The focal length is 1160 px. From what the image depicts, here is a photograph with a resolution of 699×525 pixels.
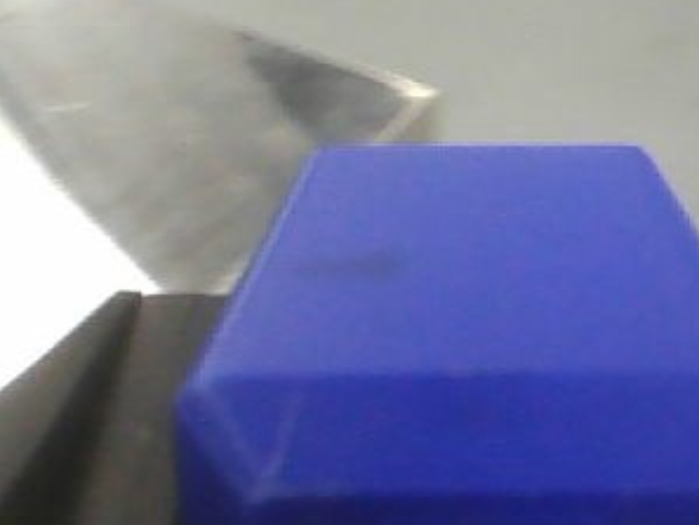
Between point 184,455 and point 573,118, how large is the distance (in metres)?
1.73

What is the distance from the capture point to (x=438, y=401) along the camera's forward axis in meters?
0.08

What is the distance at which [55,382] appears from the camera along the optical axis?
10.0cm

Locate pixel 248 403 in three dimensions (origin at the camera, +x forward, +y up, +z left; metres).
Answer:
(0.081, -0.009, 0.007)

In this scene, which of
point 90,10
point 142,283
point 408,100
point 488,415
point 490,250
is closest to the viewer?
point 488,415

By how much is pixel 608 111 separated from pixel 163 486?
1.74 m

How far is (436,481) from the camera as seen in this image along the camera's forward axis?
0.07 metres

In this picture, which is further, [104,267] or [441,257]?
[104,267]

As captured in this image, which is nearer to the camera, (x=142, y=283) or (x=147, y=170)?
(x=142, y=283)

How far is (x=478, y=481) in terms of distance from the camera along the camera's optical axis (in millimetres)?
75

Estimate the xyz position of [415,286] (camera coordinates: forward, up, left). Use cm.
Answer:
(9.4, -0.2, -0.5)

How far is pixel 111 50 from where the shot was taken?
1.483 feet

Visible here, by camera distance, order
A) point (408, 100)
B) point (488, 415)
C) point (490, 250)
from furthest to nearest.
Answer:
point (408, 100) → point (490, 250) → point (488, 415)

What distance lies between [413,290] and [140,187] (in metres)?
0.31

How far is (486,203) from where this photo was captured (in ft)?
0.35

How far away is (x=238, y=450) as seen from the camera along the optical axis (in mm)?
78

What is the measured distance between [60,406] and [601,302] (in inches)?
1.69

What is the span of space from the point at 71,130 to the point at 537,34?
1.61 metres

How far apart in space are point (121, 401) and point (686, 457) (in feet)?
0.16

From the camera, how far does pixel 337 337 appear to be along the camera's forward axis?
0.09 m

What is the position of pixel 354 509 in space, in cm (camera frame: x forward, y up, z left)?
(7.5, -1.5, 0.0)

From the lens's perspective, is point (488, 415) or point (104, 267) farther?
point (104, 267)

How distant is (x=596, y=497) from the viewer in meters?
0.07
